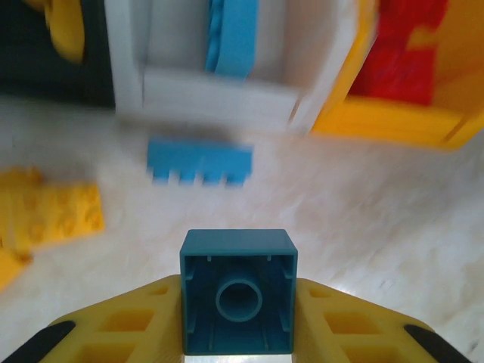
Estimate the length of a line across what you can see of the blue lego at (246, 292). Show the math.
Actual span ≈ 3.0 cm
Edge pixels: (182, 292), (294, 292)
Span in pixels = 294 − 182 = 112 px
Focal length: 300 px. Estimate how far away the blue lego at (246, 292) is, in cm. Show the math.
Distance from the camera = focal length × actual span / span in pixels = 300 × 3.0 / 112 = 8.0 cm
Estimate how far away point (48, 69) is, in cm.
14.9
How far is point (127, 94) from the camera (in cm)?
16.3
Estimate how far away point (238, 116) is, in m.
0.18
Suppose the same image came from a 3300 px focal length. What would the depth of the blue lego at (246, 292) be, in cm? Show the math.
Distance from the camera = focal length × actual span / span in pixels = 3300 × 3.0 / 112 = 88.4 cm
